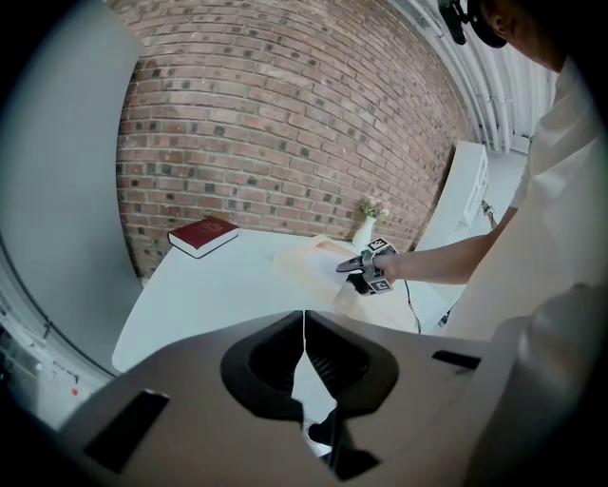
Camera distance of point (406, 216) (meters)? Round it.
~1.10 m

Is the separation between the folder near (318, 253) and the camera under 0.4 m? Reply YES or NO.
NO

Compare the depth of point (385, 197) and point (406, 262). Which is farther?
point (385, 197)

How far is it from the folder near (318, 253) over to point (406, 216) (meters)? Round it.
~0.95 m

How far is point (435, 220) from where the picture was taken (meters)? Round it.
~1.11 m

So how far away from us is point (370, 310) in this picture (meters)? Round it.
~0.43 m

I'd like to know the distance between point (362, 265) and point (385, 197). I need it in meters. Round it.
~0.71 m

